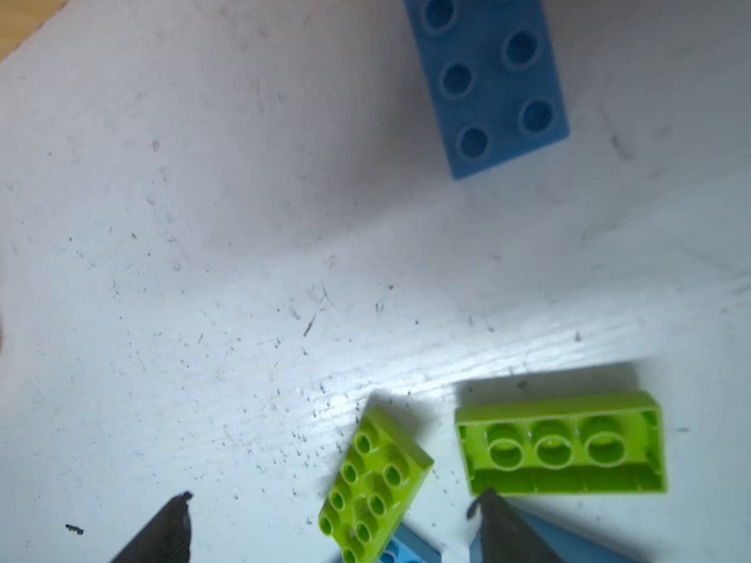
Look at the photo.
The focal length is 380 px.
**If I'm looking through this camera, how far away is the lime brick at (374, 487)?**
about 16 cm

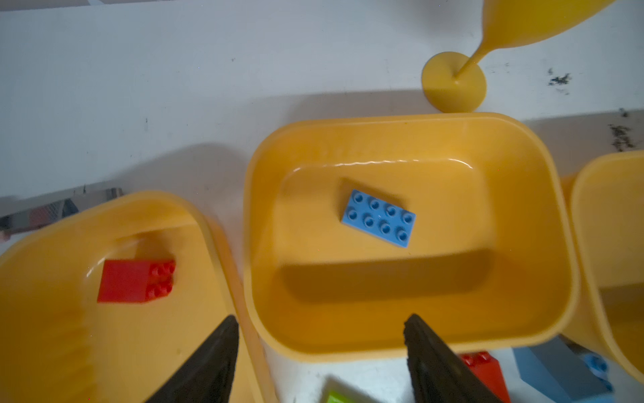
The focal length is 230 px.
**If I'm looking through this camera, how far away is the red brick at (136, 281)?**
about 19 cm

